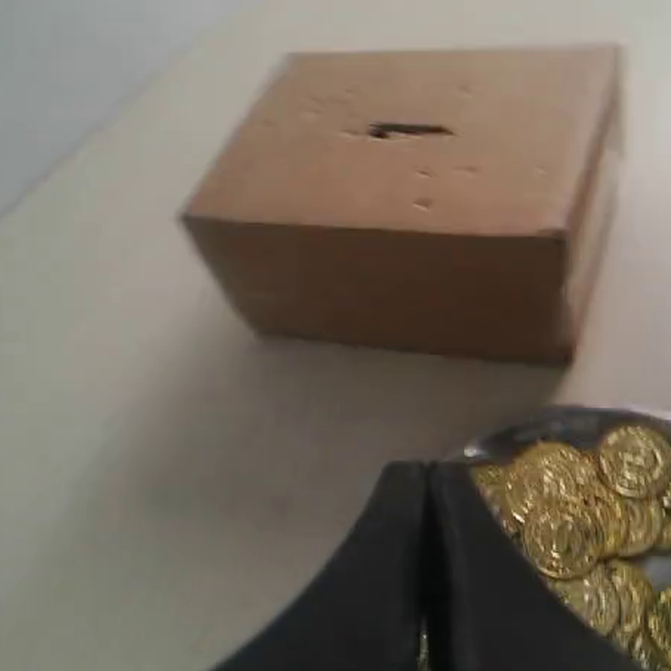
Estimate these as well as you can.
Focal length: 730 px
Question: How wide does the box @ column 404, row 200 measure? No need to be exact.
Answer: Roughly 21 cm

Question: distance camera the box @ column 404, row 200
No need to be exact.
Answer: Roughly 32 cm

